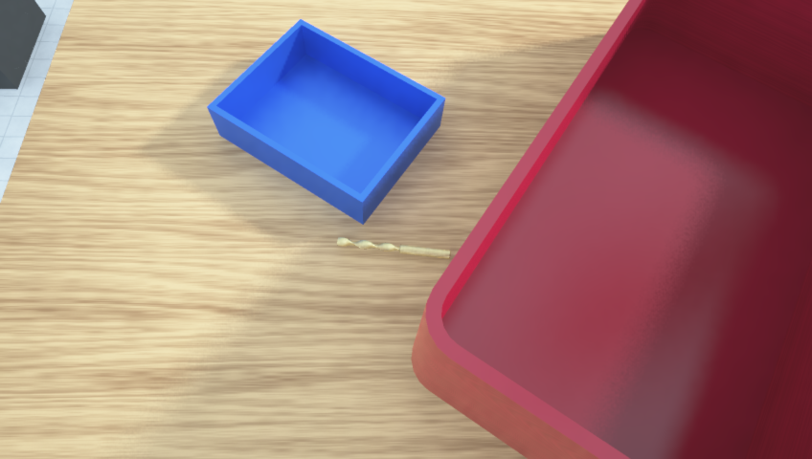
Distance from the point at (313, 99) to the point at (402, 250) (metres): 0.14 m
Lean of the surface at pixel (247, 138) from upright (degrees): 1°
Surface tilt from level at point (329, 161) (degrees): 0°
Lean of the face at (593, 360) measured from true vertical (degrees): 90°
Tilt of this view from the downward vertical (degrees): 25°
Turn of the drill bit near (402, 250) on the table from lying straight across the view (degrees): 6°
